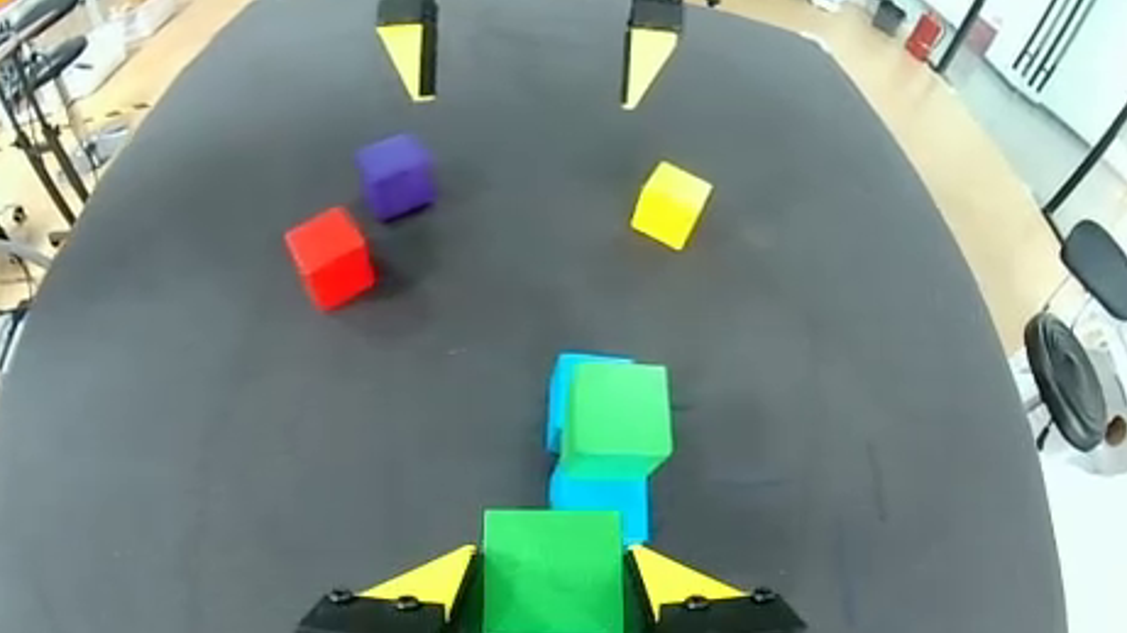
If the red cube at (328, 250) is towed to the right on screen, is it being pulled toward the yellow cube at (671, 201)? Yes
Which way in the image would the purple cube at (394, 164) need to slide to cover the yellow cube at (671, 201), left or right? Right
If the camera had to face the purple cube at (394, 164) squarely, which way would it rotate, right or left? Left
